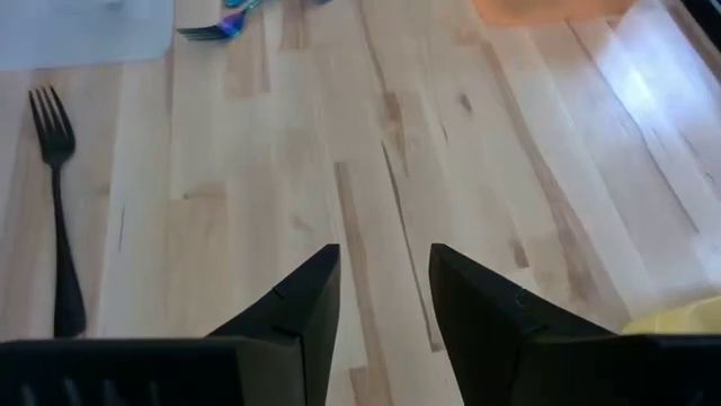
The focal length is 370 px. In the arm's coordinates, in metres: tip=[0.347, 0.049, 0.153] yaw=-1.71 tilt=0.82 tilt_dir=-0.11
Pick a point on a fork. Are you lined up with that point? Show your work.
Fork: pixel (56, 135)
Spot straight below the gripper: (381, 331)
Gap right in the image ≈ -0.266 m
Gap up in the image ≈ 0.149 m
Image right, in the arm's axes = (cos(yaw), sin(yaw)) = (cos(-1.71), sin(-1.71)) = (-0.139, -0.990)
Image up, in the arm's axes = (-sin(yaw), cos(yaw)) = (0.990, -0.139)
Move = gap right · image right + gap up · image up = -0.266 · (-0.139, -0.990) + 0.149 · (0.990, -0.139) = (0.184, 0.243) m
Goal = tip + move = (0.347, 0.049) + (0.184, 0.243) = (0.531, 0.292) m
Length of the move = √(0.184² + 0.243²) = 0.305 m
Lined up (within 0.02 m)? 0.305 ≥ 0.02, so no
